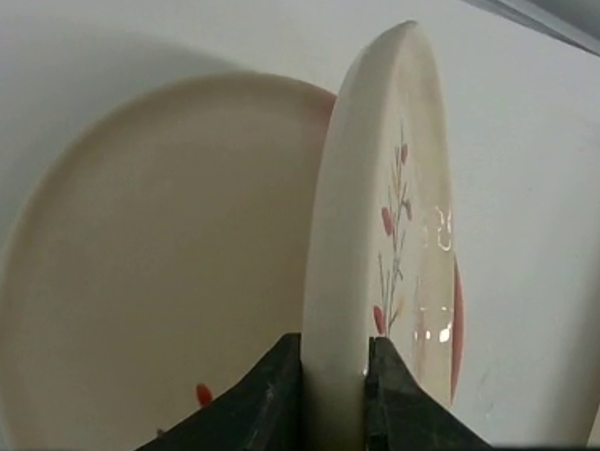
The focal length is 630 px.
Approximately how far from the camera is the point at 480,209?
0.347m

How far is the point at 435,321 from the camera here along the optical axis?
0.969 ft

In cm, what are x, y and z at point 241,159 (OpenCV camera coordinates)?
(-2.4, -2.7, 26.8)

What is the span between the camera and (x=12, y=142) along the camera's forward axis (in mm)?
238

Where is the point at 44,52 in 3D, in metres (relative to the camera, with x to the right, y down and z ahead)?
(-0.095, -0.064, 0.248)

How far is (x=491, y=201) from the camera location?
35.2 cm

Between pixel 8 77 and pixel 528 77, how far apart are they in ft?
0.928

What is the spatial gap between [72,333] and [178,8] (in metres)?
0.140

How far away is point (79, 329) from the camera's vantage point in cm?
23.1

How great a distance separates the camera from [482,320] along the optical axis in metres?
0.339

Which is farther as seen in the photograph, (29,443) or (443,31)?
(443,31)

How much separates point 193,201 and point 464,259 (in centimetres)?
15.8

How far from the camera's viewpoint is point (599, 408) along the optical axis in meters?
0.363

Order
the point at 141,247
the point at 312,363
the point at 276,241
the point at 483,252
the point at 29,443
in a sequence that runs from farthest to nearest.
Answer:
the point at 483,252, the point at 276,241, the point at 141,247, the point at 29,443, the point at 312,363

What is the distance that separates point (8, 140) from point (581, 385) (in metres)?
0.338

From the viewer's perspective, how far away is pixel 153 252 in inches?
9.70

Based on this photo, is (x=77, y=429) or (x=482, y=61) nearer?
(x=77, y=429)

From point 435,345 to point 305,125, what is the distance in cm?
12.0

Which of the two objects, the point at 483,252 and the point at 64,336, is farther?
the point at 483,252

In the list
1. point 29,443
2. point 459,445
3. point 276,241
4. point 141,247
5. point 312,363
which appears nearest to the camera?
point 459,445

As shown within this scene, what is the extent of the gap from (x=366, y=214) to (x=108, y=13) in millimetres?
180

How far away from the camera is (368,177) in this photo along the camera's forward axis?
0.130m

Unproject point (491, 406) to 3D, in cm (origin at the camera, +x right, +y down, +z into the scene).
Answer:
(10.7, 10.2, 33.7)
